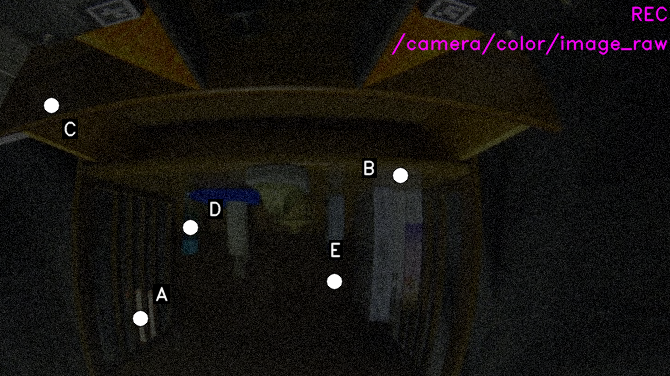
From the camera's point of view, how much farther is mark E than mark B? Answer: 260mm
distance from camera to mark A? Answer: 468mm
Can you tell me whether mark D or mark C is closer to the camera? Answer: mark C
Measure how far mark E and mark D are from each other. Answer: 353mm
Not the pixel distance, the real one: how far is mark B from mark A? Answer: 576mm
